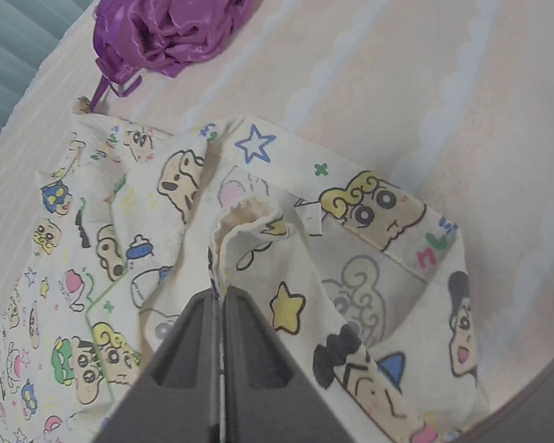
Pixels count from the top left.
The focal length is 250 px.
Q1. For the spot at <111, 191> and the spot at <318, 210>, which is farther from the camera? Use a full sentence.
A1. Comparing how far the spot at <111, 191> and the spot at <318, 210> are from the camera, the farther is the spot at <111, 191>.

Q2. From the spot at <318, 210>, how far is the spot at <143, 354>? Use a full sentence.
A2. The real-world distance between the spot at <318, 210> and the spot at <143, 354> is approximately 5.4in.

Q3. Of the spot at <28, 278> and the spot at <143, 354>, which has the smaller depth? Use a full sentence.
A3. Of the spot at <28, 278> and the spot at <143, 354>, the shallower in depth is the spot at <143, 354>.

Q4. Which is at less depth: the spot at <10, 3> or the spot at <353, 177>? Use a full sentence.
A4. Between the spot at <10, 3> and the spot at <353, 177>, the one closer to the camera is the spot at <353, 177>.

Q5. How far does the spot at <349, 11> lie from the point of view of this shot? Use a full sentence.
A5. The spot at <349, 11> appears at a camera distance of 5.9in.

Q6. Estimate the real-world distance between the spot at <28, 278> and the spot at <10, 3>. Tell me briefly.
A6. Straight-line distance, the spot at <28, 278> to the spot at <10, 3>: 54.0in.

